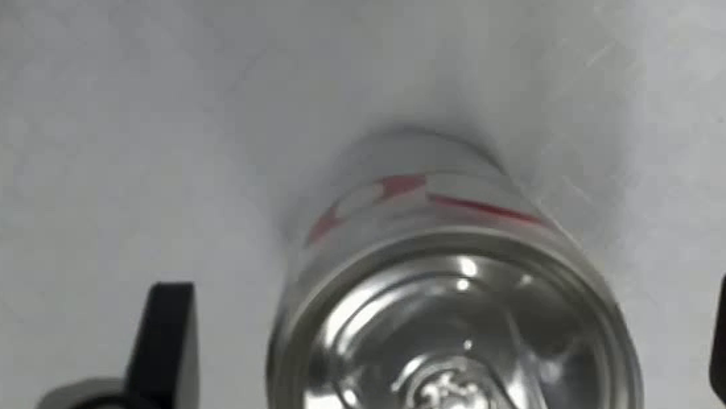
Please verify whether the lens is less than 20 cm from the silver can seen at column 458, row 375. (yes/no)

Yes

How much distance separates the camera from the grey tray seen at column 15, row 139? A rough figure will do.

Approx. 24 cm

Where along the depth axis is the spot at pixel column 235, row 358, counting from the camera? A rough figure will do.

Approx. 25 cm

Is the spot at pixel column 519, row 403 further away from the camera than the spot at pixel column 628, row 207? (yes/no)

No

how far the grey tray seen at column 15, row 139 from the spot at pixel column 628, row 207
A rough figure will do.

Approx. 15 cm

